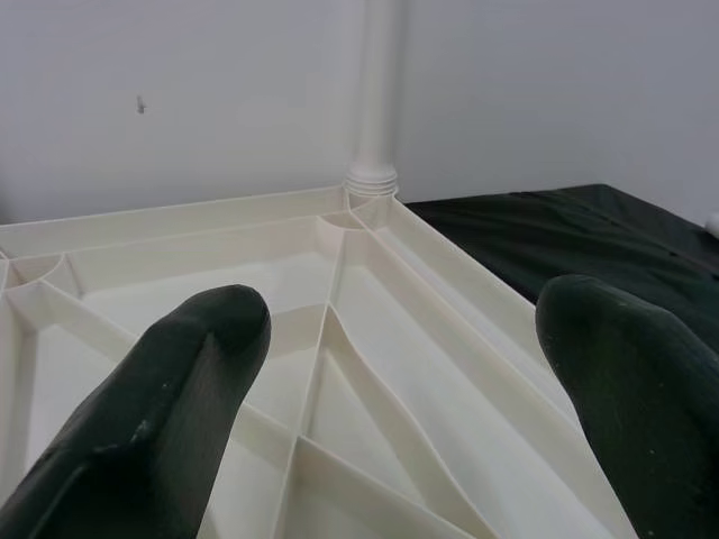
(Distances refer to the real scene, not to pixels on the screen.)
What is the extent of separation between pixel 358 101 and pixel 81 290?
25.2 centimetres

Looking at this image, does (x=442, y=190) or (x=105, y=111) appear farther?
(x=442, y=190)

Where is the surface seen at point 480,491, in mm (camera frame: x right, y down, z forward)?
(51, 97, 197)

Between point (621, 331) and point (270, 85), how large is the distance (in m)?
0.346

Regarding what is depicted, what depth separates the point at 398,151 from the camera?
0.437 m

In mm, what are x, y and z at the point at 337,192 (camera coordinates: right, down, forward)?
(-22, -67, 398)

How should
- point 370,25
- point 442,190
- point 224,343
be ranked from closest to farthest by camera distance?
1. point 224,343
2. point 370,25
3. point 442,190

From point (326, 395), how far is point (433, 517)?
0.079 meters

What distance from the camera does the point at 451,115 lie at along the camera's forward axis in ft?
1.473

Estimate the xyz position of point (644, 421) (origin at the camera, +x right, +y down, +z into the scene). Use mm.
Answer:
(42, 23, 67)

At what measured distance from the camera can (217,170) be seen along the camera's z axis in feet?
1.211

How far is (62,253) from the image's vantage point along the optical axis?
29.1 cm

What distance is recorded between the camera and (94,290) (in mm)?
288

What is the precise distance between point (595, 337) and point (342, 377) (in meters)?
0.179

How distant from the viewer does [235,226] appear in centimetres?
34.1

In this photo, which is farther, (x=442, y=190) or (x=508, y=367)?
(x=442, y=190)

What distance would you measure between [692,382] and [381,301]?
255mm

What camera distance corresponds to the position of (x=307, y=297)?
296mm

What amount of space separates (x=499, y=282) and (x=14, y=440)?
268mm

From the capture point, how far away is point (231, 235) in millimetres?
334

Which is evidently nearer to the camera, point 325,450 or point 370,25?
point 325,450

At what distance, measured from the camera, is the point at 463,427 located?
0.227m

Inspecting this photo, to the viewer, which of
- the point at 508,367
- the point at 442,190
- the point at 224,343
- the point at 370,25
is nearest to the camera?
the point at 224,343
